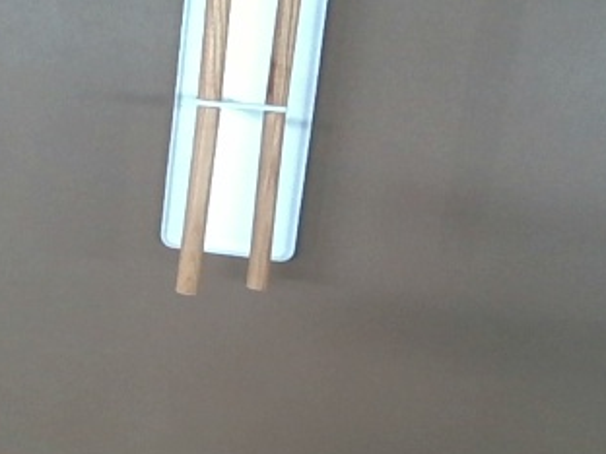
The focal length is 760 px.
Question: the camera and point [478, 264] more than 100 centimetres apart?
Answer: No

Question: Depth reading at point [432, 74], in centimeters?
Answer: It's about 58 centimetres away.

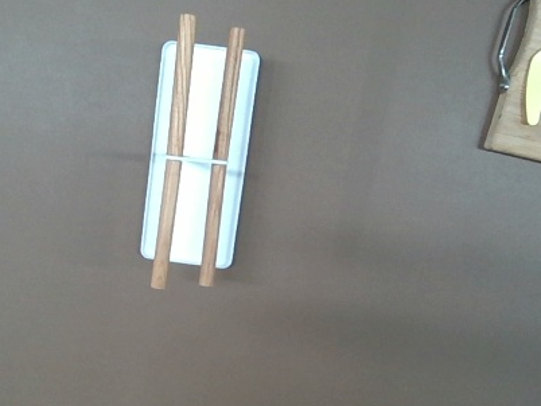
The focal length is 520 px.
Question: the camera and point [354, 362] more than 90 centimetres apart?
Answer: No

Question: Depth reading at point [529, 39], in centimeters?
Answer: It's about 60 centimetres away.

